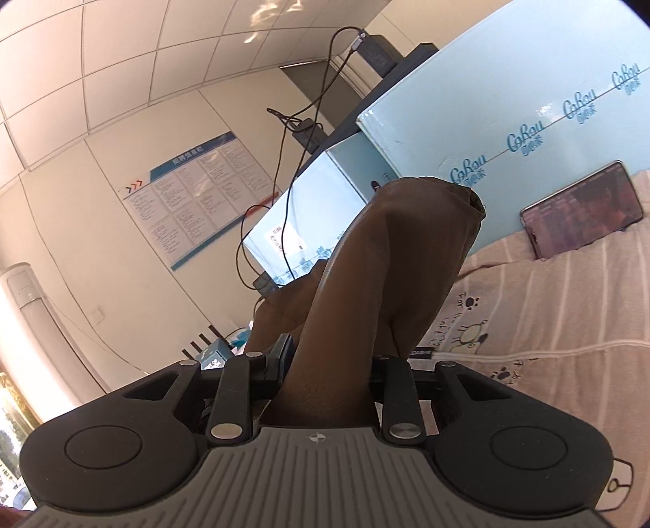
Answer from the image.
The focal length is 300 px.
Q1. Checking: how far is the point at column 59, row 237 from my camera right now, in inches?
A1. 61 inches.

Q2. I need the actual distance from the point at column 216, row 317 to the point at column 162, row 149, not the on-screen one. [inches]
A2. 56 inches.

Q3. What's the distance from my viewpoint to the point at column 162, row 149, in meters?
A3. 2.10 meters.

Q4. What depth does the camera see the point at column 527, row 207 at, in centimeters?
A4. 29 centimeters.

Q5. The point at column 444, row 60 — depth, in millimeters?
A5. 256 millimeters.

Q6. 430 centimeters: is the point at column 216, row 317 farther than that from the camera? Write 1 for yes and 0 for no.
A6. 0

